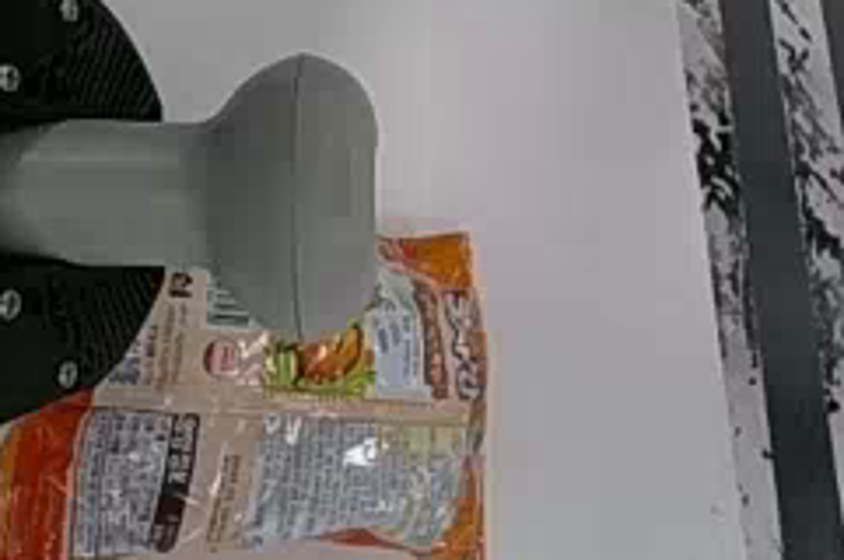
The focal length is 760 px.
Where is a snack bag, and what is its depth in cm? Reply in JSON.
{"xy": [250, 442], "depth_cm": 28.5}
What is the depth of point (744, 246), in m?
2.104
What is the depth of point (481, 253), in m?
0.472
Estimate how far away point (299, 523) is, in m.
0.295
